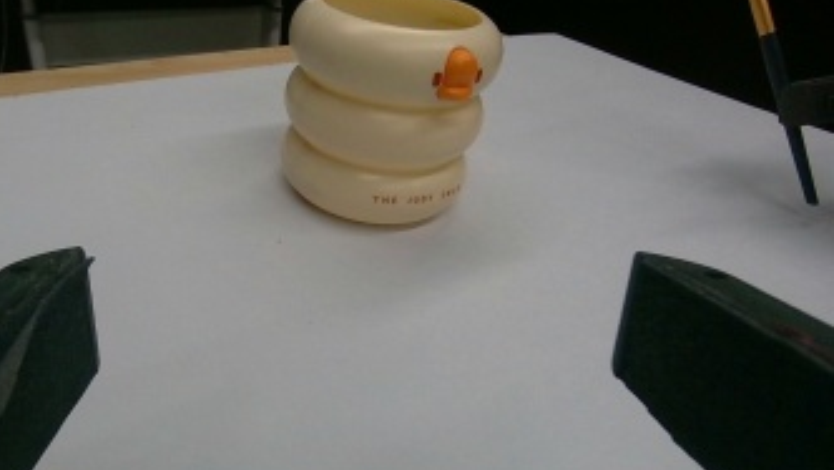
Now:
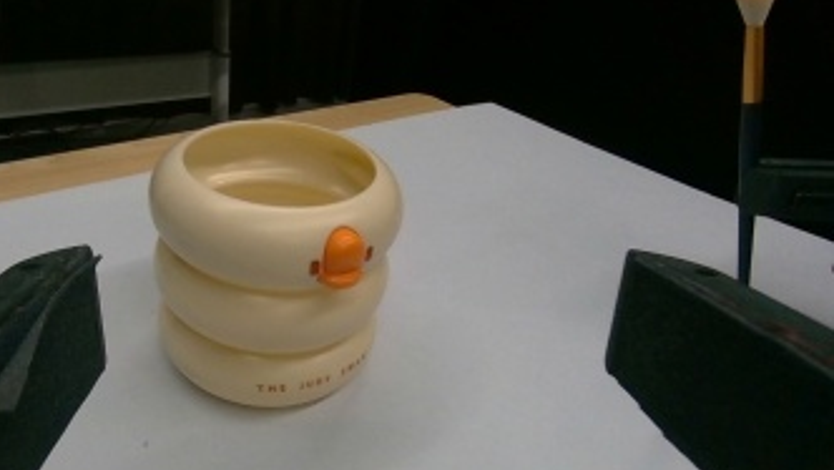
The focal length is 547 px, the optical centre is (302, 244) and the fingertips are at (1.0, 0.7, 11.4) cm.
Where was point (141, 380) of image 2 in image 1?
[267, 205]
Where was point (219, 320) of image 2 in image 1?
[345, 136]
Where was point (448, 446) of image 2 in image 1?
[529, 261]
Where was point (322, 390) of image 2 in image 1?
[423, 212]
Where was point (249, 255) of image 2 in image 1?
[382, 67]
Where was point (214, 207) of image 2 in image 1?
[354, 28]
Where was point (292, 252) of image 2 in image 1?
[418, 66]
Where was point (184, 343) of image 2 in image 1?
[309, 165]
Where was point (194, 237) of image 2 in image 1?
[334, 55]
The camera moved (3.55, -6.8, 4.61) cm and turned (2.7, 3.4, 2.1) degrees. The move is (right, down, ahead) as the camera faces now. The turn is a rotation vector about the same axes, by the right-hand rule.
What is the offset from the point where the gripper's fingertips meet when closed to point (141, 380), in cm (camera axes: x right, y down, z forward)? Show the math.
Match in image 1: (267, 205)
Lens distortion: small
Without the rotation = (267, 205) rotated by (-2.7, -3.4, -2.1) degrees = (233, 233)
Disparity in y = 233 - 380 = -147 px
Pixels from centre = 233 - 244 = -11 px
Depth = (focal length * move down - pixels from centre * move ahead) / disparity = (547 * (-6.8) - (-11) * 4.61) / (-147) = (-3719.6 - (-50.71)) / (-147) = -3668.89 / (-147) = 25.0 cm
Right of the camera = (x - centre x) * depth / focal length = (141 - 302) * 25.0 / 547 = -7.4 cm
Down from the camera = (y - centre y) * depth / focal length = (380 - 244) * 25.0 / 547 = 6.2 cm
From the fingertips = (right, down, depth) - fingertips = (-7.4, 6.2, 25.0) - (1.0, 0.7, 11.4) = (-8.4, 5.5, 13.6) cm
Is that point where the fingertips would close? no
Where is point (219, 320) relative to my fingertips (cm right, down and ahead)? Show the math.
Match in image 1: (345, 136)
Lens distortion: small
Without the rotation = (345, 136) rotated by (-2.7, -3.4, -2.1) degrees = (309, 162)
Disparity in y = 162 - 320 = -158 px
Pixels from centre = 162 - 244 = -82 px
Depth = (focal length * move down - pixels from centre * move ahead) / disparity = (547 * (-6.8) - (-82) * 4.61) / (-158) = (-3719.6 - (-378.02)) / (-158) = -3341.58 / (-158) = 21.1 cm
Right of the camera = (x - centre x) * depth / focal length = (219 - 302) * 21.1 / 547 = -3.2 cm
Down from the camera = (y - centre y) * depth / focal length = (320 - 244) * 21.1 / 547 = 2.9 cm
From the fingertips = (right, down, depth) - fingertips = (-3.2, 2.9, 21.1) - (1.0, 0.7, 11.4) = (-4.2, 2.2, 9.7) cm
Is that point where the fingertips would close? no
